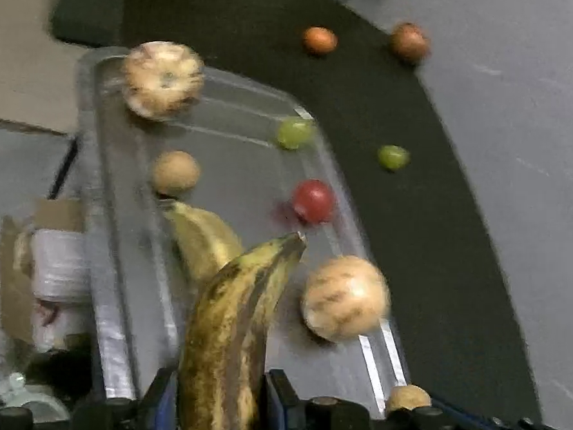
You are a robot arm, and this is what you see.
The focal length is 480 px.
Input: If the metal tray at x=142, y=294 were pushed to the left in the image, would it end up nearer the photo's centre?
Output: no
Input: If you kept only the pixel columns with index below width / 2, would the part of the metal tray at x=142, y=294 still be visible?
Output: yes
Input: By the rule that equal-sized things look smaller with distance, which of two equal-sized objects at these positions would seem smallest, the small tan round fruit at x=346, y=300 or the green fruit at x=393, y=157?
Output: the green fruit
